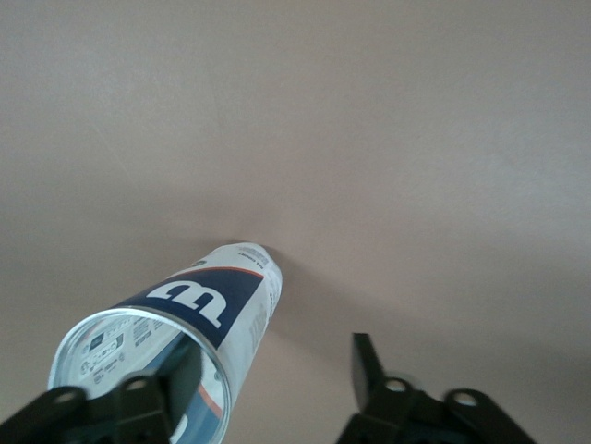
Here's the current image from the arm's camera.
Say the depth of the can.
around 17.3 centimeters
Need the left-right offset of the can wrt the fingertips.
left by 2.8 centimeters
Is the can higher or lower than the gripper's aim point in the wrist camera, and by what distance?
up by 2.5 centimeters
